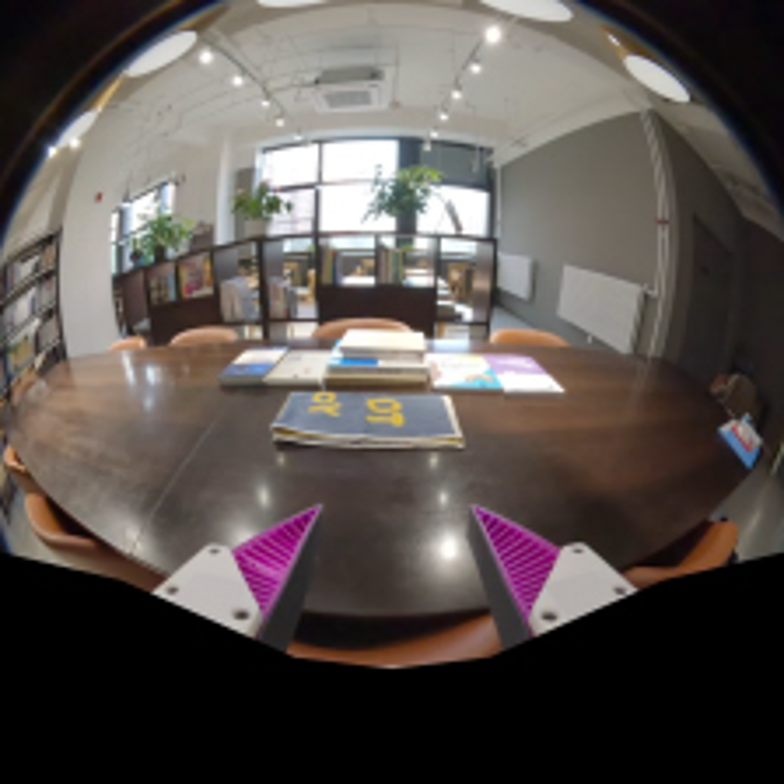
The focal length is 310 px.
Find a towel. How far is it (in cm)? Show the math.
Position in the image: (365, 418)
Edge pixels: (274, 420), (456, 420)
Span in the image = 456 − 274 = 182 px
Physical span ≈ 36.3 cm
Distance from the camera = focal length × physical span / span in the image = 310 × 36.3 / 182 = 61.8 cm
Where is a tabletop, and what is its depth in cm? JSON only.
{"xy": [176, 456], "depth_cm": 48.1}
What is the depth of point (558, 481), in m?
0.46
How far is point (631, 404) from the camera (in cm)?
71.1
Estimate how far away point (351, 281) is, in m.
1.90
